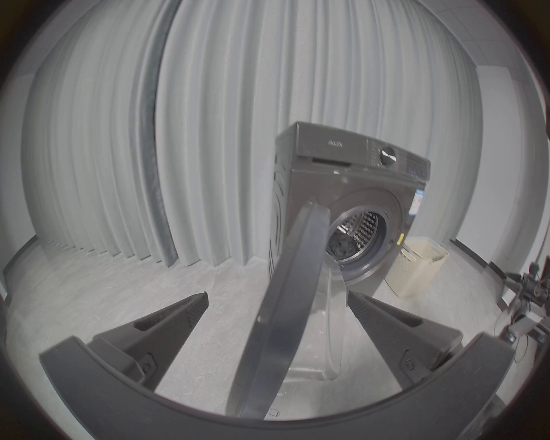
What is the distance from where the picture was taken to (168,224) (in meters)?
0.79

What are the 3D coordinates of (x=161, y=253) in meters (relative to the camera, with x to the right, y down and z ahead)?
(-0.752, 0.224, 0.829)

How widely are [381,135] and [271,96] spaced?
71.5cm

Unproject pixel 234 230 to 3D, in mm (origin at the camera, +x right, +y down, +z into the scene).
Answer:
(-253, 70, 927)

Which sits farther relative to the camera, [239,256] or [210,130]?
[239,256]

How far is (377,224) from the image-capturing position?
22.13 inches

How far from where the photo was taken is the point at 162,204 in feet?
2.56

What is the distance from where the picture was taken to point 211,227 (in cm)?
87.0

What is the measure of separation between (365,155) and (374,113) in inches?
25.83

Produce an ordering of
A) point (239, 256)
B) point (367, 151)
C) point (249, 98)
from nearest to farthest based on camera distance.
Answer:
1. point (367, 151)
2. point (249, 98)
3. point (239, 256)

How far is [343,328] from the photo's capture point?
0.61 m

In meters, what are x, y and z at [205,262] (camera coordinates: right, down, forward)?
(-0.513, 0.319, 1.024)

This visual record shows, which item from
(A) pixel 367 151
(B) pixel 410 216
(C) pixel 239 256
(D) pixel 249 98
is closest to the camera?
(A) pixel 367 151

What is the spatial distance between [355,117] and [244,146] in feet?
2.25

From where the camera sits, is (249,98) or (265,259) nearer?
(249,98)

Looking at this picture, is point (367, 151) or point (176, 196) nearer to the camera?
point (367, 151)

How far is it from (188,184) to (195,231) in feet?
1.03

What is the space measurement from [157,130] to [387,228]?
3.784 feet

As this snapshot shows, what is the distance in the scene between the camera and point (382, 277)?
0.65 metres

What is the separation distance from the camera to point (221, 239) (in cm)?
96.1

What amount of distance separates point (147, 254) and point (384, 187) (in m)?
1.50

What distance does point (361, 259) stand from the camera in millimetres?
617

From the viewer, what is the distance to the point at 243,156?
2.428ft
